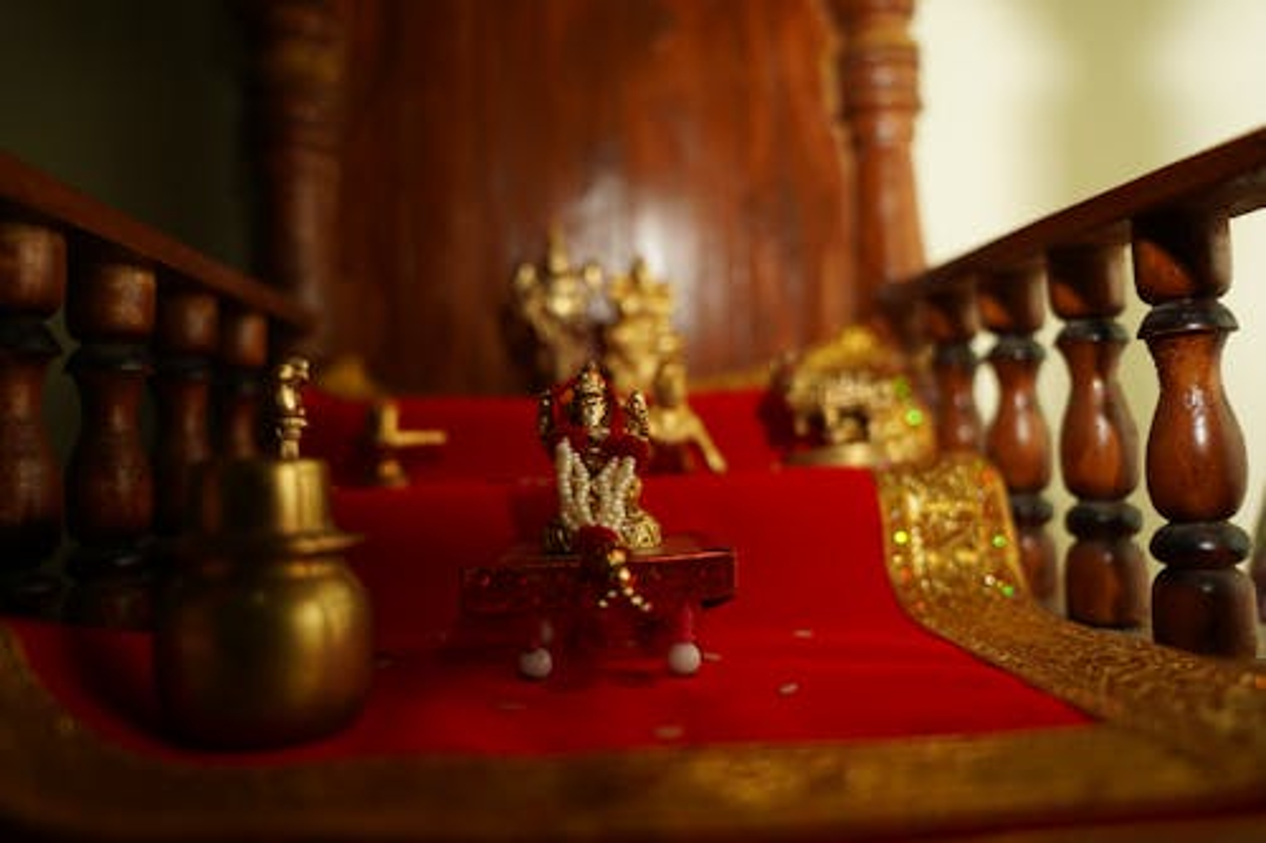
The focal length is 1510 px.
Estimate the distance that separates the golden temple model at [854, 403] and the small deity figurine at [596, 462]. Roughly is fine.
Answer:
17 cm
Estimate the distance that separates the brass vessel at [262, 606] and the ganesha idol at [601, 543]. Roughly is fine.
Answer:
8 cm
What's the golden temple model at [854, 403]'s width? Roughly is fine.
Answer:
5 cm
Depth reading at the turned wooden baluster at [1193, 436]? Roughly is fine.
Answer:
39 cm
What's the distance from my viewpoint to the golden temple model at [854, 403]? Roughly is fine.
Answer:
53 cm
